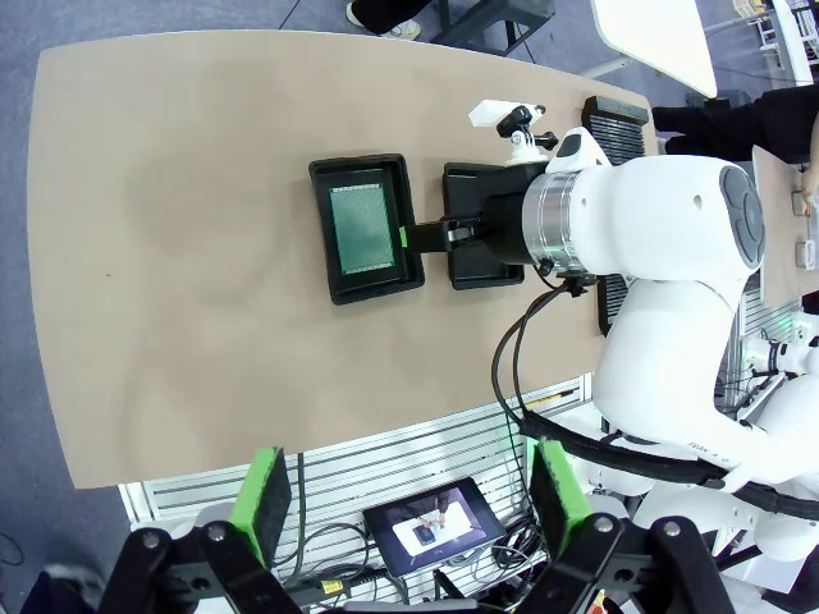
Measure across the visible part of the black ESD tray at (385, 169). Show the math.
Real size ≈ 12.9 cm
Opposite edges: (322, 233), (413, 219)
Size in pixels = √((413 - 322)² + (233 - 219)²) = 92 px
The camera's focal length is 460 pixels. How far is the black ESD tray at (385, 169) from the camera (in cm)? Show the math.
Distance from the camera = focal length × real size / size in pixels = 460 × 12.9 / 92 = 64.5 cm
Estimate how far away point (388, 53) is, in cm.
62.5
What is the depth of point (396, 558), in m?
0.753
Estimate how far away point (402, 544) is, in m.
0.776
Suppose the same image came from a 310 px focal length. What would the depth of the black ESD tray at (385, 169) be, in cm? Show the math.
Distance from the camera = focal length × real size / size in pixels = 310 × 12.9 / 92 = 43.5 cm
